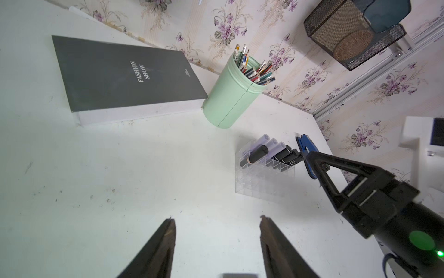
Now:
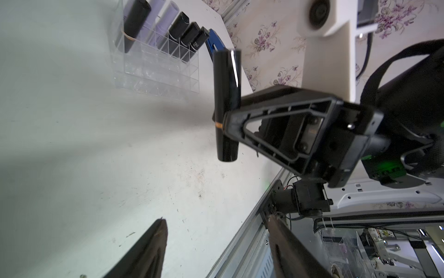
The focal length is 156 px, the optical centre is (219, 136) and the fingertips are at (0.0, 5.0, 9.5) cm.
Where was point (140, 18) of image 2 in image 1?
[261, 156]
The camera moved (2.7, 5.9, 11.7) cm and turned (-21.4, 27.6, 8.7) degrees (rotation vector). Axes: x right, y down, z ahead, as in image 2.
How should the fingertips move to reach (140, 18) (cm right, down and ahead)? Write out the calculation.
Same point in image 1: (261, 156)
Lens distortion: small, but non-square pixels can throw off triangulation
Estimated depth ~ 20.8 cm
Right of the camera ~ -10.5 cm
Down from the camera ~ -14.8 cm
From the fingertips = (right, down, depth) - fingertips = (-10.5, -14.8, 20.8) - (0.0, 5.0, 9.5) = (-10.5, -19.8, 11.3) cm
Between the fingers? no
